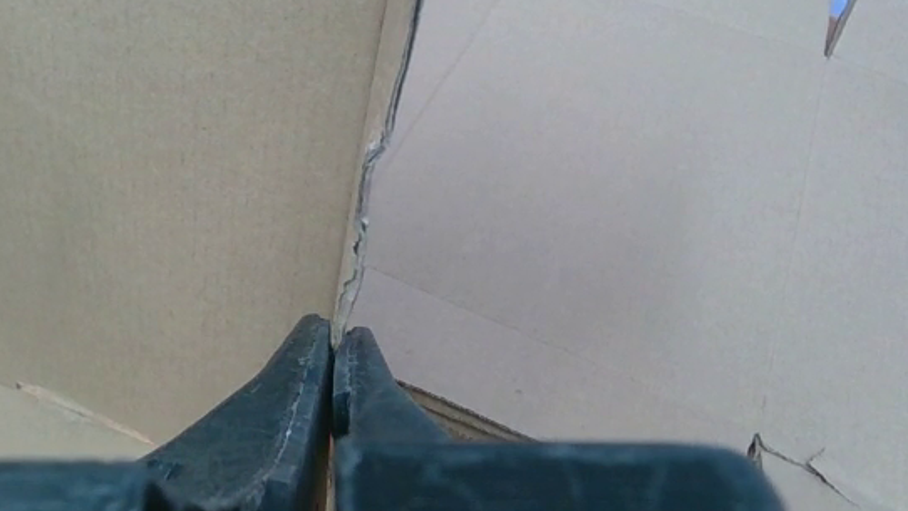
Which way must the thin cardboard near [719, 242] move to reach the box near [34, 66], left or right? Answer in JSON.
Answer:
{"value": "left"}
Is it true that advancing the gripper 1 in would make its fingertips overshoot the box near [34, 66]? Answer in JSON.
Answer:
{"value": false}
Toward the thin cardboard near [719, 242] in the image: is the box near [34, 66] moved up or down? Answer in JSON.
Answer:
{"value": "down"}
would the box near [34, 66] travel farther from the camera or closer to it on its way to the thin cardboard near [719, 242]? Answer in JSON.
Answer:
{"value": "farther"}
